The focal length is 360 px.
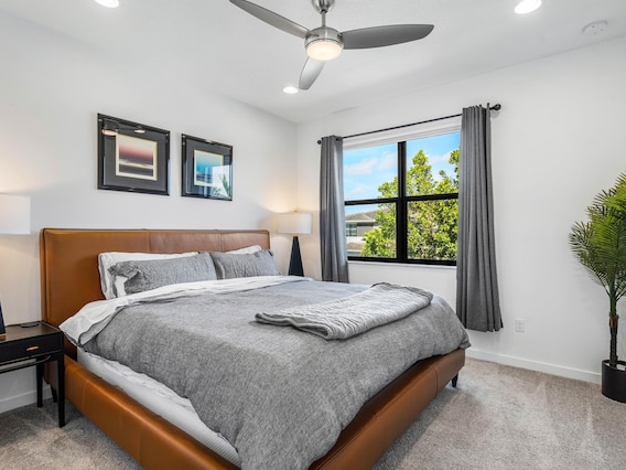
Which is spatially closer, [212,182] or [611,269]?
[611,269]

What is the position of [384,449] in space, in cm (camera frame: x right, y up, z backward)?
(33, -99, -169)

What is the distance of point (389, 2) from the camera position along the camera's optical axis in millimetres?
2378

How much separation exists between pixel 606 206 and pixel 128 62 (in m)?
3.95

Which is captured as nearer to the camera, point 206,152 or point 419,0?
point 419,0

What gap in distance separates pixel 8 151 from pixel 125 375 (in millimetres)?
1776

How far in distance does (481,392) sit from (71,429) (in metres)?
2.76

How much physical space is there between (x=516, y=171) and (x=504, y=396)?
6.21 ft

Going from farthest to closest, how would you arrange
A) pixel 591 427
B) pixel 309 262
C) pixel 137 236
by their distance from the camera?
pixel 309 262, pixel 137 236, pixel 591 427

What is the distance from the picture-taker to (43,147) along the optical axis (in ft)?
8.62

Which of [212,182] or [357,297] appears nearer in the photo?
[357,297]

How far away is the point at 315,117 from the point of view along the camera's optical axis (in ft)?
15.3

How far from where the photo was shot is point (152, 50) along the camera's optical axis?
9.69 feet

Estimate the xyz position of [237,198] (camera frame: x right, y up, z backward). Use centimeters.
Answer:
(-86, 42, -412)

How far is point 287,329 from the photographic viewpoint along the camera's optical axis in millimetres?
1679

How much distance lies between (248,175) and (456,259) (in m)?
2.44

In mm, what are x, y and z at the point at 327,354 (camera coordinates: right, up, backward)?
(61, -495, -1509)

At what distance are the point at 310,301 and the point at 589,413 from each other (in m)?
1.96

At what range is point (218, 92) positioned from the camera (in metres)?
3.85

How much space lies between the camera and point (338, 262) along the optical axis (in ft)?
14.1

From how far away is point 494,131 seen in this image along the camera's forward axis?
3377 mm

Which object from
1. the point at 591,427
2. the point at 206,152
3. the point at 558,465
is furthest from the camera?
the point at 206,152

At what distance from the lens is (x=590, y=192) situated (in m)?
2.95
